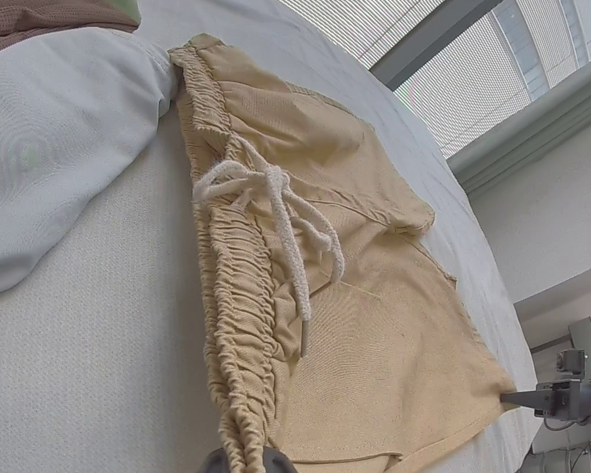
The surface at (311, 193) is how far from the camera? Looks like 24.2 centimeters.
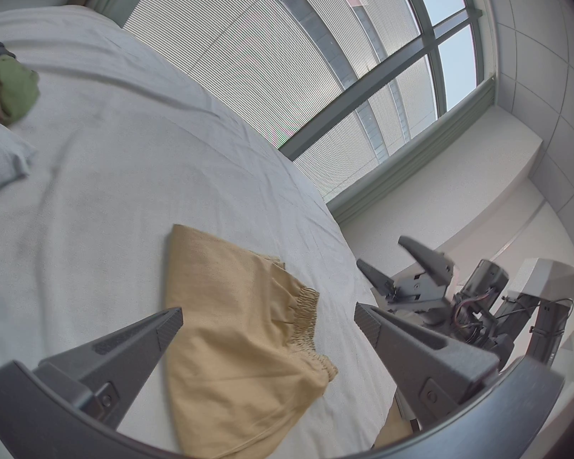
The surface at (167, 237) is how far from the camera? Looks like 20.3 centimeters.
